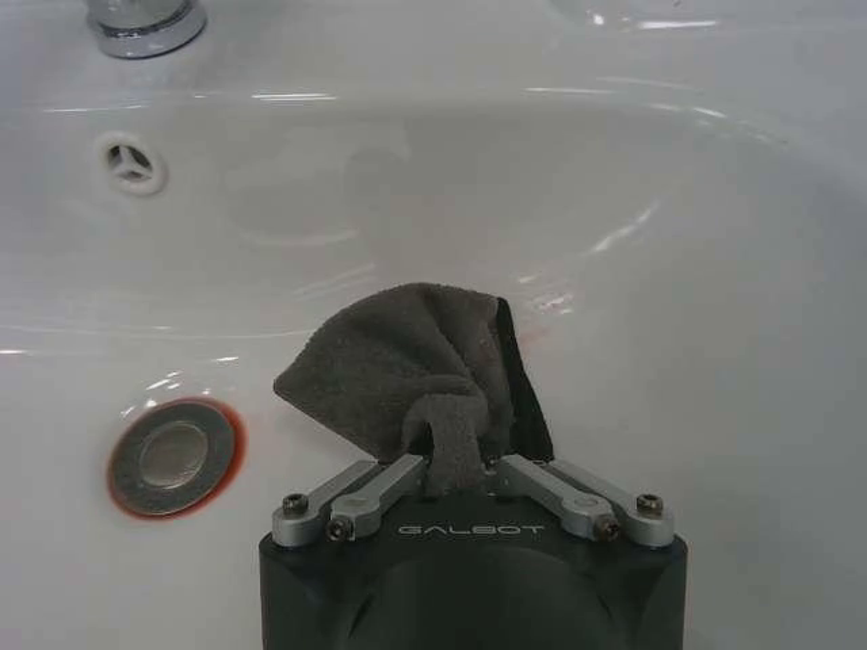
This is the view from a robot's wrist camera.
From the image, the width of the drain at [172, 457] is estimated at 0.059 m.
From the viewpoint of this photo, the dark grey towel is 0.205 m away.
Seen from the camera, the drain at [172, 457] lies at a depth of 0.241 m.
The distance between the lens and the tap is 0.211 m.
